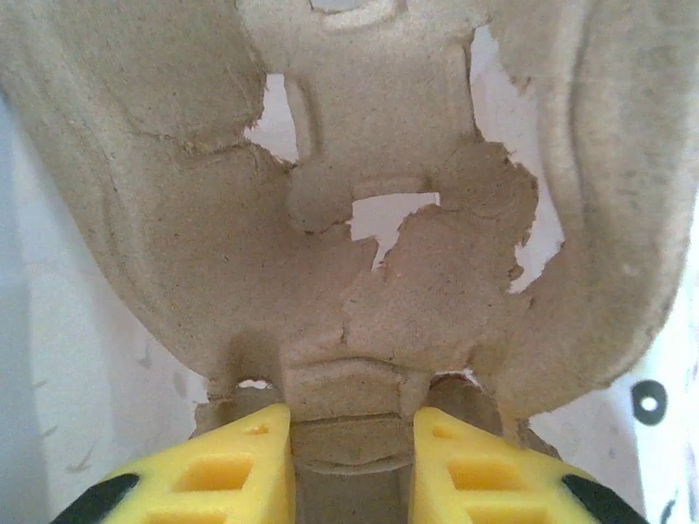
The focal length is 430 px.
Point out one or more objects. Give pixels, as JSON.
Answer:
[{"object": "torn brown moulded-pulp cup carrier", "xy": [371, 197]}]

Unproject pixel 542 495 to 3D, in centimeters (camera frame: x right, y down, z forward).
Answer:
(2.7, 3.2, 5.9)

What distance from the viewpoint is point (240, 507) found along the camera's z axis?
0.056m

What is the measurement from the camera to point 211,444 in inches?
2.88

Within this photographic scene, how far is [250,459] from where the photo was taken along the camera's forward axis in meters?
0.070

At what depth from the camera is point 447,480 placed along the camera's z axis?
6.2 centimetres

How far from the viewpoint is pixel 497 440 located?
0.075m

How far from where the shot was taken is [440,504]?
5.7cm

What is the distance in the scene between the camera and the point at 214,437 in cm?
7.6

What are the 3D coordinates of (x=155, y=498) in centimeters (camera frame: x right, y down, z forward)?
(-2.7, 3.2, 5.9)

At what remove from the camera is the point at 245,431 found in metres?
0.079
